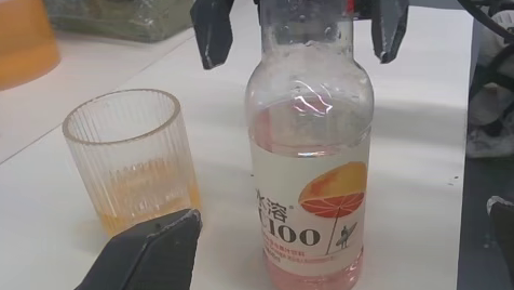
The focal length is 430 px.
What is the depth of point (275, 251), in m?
0.245
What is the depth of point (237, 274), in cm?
27.1
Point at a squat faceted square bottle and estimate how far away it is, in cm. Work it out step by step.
Pixel: (310, 96)
Edges: (246, 110), (373, 110)
Span in the image = 373 - 246 = 127 px
Physical span: about 6.0 cm
Distance = focal length * physical span / span in the image = 430 * 6.0 / 127 = 20.3 cm
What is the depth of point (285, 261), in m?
0.243
